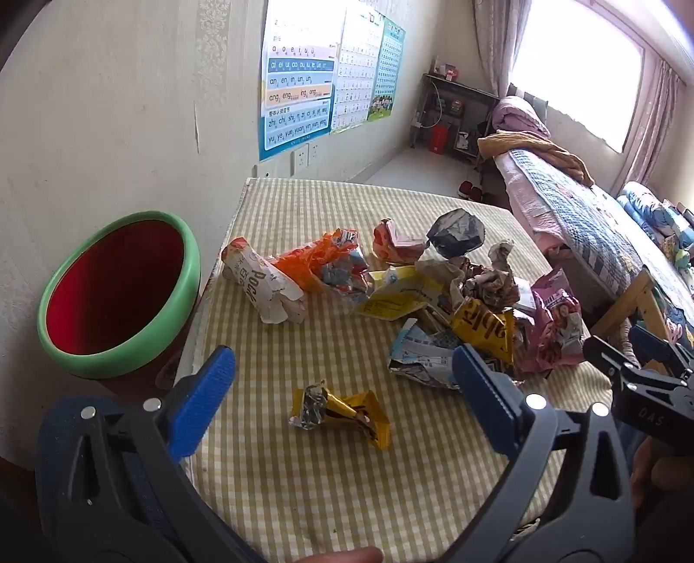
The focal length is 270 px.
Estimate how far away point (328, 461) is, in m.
0.16
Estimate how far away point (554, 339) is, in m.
0.21
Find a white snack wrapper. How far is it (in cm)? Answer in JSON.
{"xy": [276, 296], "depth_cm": 22.6}
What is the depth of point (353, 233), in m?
0.25
